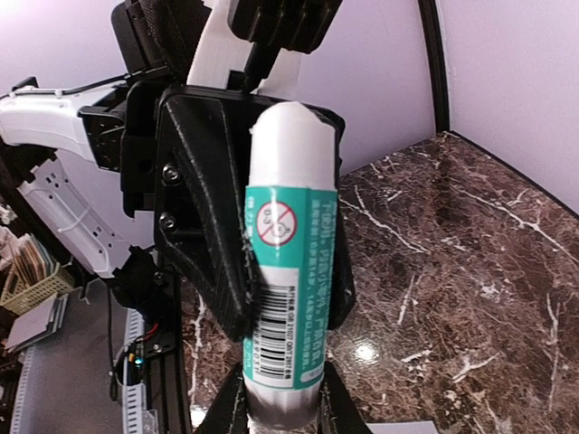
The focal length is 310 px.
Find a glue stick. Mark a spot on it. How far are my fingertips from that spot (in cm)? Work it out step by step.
Where the fingertips would meet: at (282, 374), depth ≈ 9.4 cm
Glue stick: at (292, 194), depth ≈ 6.7 cm
Ahead = object depth - fingertip depth = 6.7 - 9.4 = -2.7 cm
Right of the fingertips ≈ 0.2 cm
Down from the fingertips ≈ -5.7 cm
Straight-line distance = √(ahead² + right² + down²) = √((-2.7)² + 0.2² + (-5.7)²) = 6.3 cm
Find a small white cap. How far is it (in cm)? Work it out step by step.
Pixel: (292, 144)
Edges: (253, 143), (334, 147)
Span in the image = √((334 - 253)² + (147 - 143)²) = 81 px
Physical span ≈ 2.0 cm
Depth = focal length × physical span / span in the image = 310 × 2.0 / 81 = 7.7 cm
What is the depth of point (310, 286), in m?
0.070
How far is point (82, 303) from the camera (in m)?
0.628
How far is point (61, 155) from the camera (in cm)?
53.5
